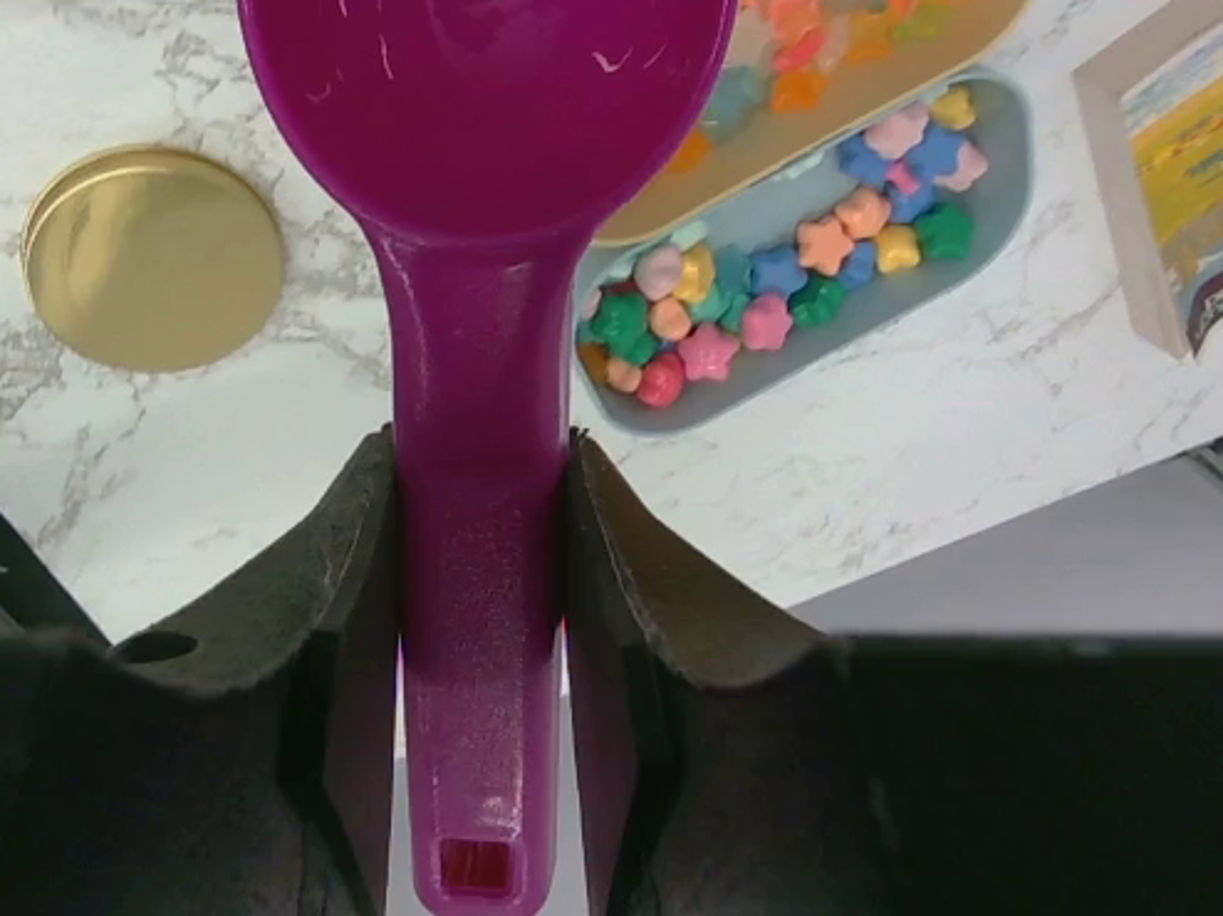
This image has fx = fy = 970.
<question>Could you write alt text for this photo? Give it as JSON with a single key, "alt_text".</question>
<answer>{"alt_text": "A dark gripper holds a purple scoop by its handle above a white marble-patterned surface with a gold disc and trays of small colorful pieces."}</answer>
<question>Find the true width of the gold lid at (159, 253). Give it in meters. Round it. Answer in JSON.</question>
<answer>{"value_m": 0.08}</answer>
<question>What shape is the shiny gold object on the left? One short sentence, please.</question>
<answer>It is round, like a flat disc.</answer>
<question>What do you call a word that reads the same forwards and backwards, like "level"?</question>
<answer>A palindrome</answer>
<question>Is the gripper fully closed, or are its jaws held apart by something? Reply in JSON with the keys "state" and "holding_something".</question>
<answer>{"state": "partly open", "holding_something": true}</answer>
